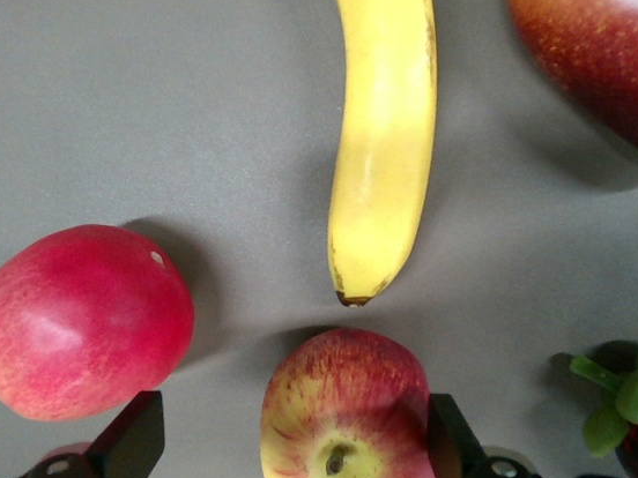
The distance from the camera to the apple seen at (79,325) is six inches.
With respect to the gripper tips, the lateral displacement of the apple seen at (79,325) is three inches left.
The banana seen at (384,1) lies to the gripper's right.
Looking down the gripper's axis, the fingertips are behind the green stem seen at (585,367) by one inch.
